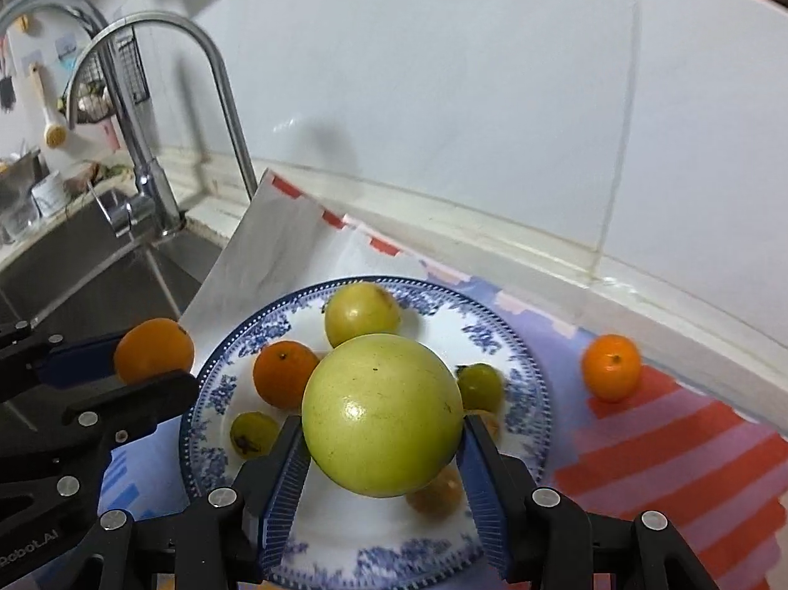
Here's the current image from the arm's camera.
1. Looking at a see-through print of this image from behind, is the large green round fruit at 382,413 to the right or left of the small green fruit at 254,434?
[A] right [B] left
[B]
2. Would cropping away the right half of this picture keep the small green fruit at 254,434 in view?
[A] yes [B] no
[A]
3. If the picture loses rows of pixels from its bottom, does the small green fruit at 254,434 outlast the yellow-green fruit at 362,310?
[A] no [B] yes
[A]
